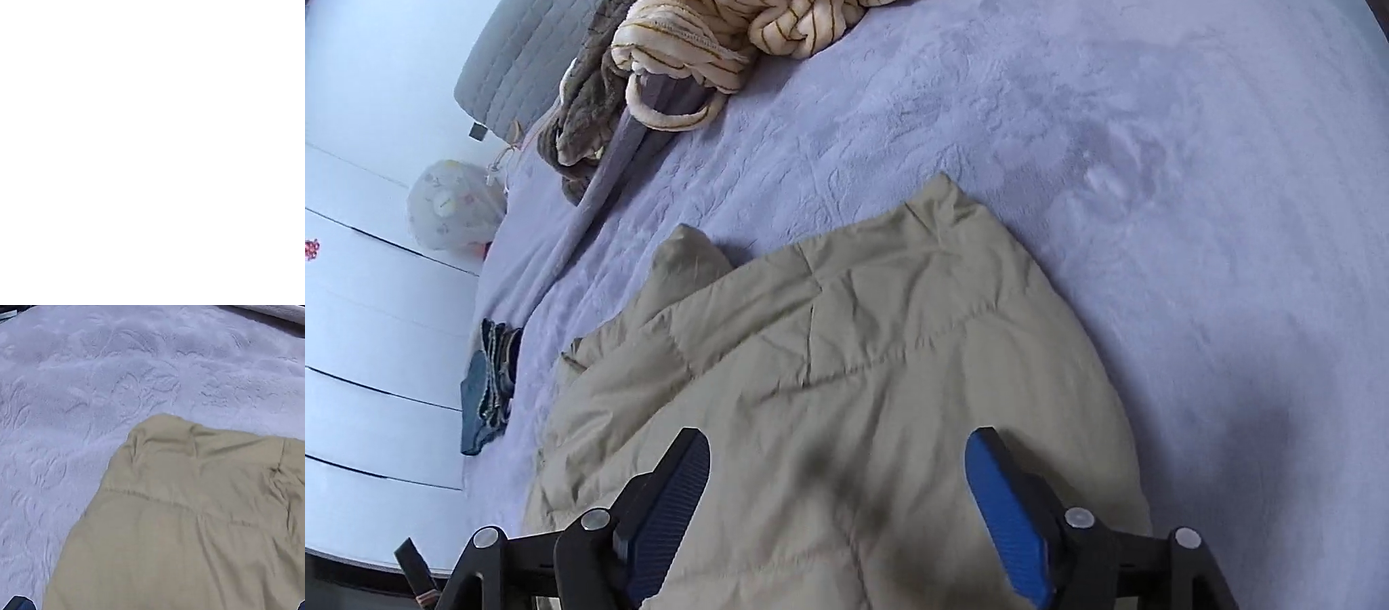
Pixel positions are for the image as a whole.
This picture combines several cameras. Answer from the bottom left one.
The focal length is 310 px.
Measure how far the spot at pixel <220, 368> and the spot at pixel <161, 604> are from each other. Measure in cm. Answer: 24.4 cm
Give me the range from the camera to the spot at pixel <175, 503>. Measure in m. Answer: 0.179 m
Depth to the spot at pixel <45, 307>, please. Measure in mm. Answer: 365 mm
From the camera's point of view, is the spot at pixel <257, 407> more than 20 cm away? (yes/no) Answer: yes
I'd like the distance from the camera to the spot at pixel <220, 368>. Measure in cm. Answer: 31.0 cm
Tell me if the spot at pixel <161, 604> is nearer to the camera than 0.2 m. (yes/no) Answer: yes
